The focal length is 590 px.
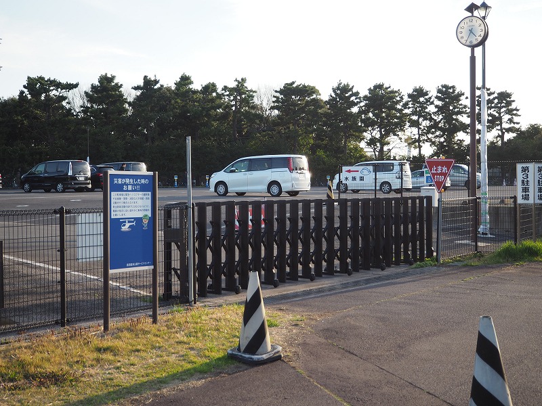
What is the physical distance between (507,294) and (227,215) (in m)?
4.29

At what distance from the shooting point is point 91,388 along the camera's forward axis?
183 inches

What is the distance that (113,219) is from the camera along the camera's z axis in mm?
6312

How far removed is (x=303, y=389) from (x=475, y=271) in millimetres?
7354

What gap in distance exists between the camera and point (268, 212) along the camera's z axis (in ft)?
30.9

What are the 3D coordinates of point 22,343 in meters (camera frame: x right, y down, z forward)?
(-2.42, 1.37, 5.73)

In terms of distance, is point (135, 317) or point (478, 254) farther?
point (478, 254)

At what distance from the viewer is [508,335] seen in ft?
20.6

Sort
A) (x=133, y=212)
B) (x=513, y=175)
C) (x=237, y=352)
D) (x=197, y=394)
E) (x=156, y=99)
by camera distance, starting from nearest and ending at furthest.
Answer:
(x=197, y=394), (x=237, y=352), (x=133, y=212), (x=513, y=175), (x=156, y=99)

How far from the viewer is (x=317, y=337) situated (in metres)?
6.14

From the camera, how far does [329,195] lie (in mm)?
21469

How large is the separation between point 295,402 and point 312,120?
158 feet

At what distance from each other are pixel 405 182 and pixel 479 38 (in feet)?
42.0

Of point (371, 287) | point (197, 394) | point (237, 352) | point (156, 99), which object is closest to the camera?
point (197, 394)

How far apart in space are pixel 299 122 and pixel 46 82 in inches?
865

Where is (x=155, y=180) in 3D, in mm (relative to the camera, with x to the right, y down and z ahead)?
(-1337, -263, 6797)

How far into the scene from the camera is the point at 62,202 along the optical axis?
21938 millimetres

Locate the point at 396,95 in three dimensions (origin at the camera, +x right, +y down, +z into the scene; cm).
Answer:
(1161, -998, 5425)

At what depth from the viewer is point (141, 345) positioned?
18.7 feet

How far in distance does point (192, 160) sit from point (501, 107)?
31.9m

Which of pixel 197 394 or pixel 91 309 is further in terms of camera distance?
pixel 91 309

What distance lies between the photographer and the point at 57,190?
30344 mm

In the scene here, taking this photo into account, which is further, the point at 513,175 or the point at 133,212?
the point at 513,175
